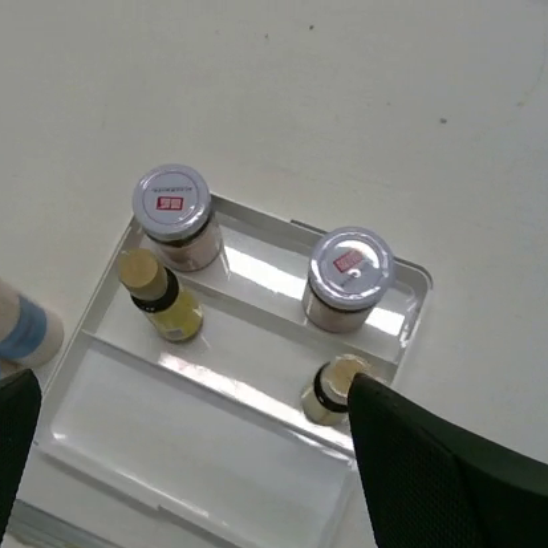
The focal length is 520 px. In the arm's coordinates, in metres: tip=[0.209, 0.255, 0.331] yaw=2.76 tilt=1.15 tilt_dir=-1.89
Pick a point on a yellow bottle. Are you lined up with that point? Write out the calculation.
Yellow bottle: pixel (158, 295)
Where the gripper would land, going straight down: (260, 439)
Offset right in the image ≈ -0.060 m
Offset up in the image ≈ 0.090 m
Image right, in the arm's axes = (cos(yaw), sin(yaw)) = (cos(2.76), sin(2.76)) = (-0.928, 0.372)
Image up, in the arm's axes = (-sin(yaw), cos(yaw)) = (-0.372, -0.928)
Move = offset right × image right + offset up × image up = -0.060 × (-0.928, 0.372) + 0.090 × (-0.372, -0.928) = (0.022, -0.106) m
New position = tip + move = (0.209, 0.255) + (0.022, -0.106) = (0.231, 0.149) m
Length of the move = √(0.022² + (-0.106)²) = 0.108 m
Lined up (within 0.02 m)? 0.108 ≥ 0.02, so no
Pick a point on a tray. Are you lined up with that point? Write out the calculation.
Tray: pixel (194, 427)
Where the gripper would land, going straight down: (260, 439)
Offset right in the image ≈ -0.059 m
Offset up in the image ≈ 0.010 m
Image right, in the arm's axes = (cos(yaw), sin(yaw)) = (cos(2.76), sin(2.76)) = (-0.928, 0.372)
Image up, in the arm's axes = (-sin(yaw), cos(yaw)) = (-0.372, -0.928)
Move = offset right × image right + offset up × image up = -0.059 × (-0.928, 0.372) + 0.010 × (-0.372, -0.928) = (0.051, -0.031) m
New position = tip + move = (0.209, 0.255) + (0.051, -0.031) = (0.260, 0.224) m
Length of the move = √(0.051² + (-0.031)²) = 0.060 m
Lined up (within 0.02 m)? 0.060 ≥ 0.02, so no
